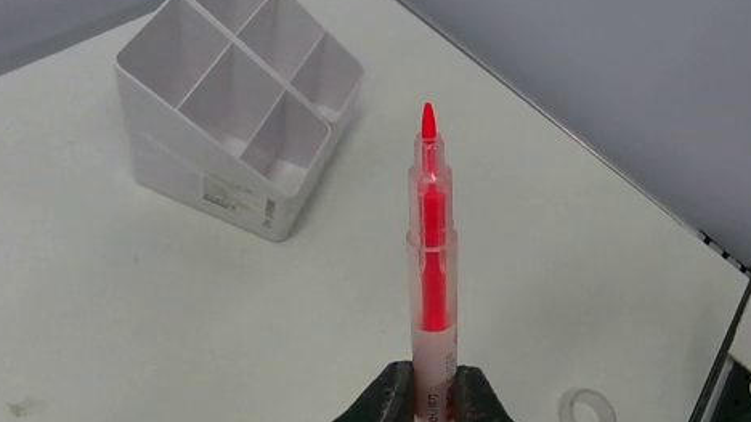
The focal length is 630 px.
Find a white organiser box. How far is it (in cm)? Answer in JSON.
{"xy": [238, 89], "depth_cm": 54.8}
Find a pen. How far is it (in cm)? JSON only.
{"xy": [430, 223], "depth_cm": 11.6}
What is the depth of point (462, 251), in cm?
63.7
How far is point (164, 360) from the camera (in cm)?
48.1
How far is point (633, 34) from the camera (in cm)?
72.4
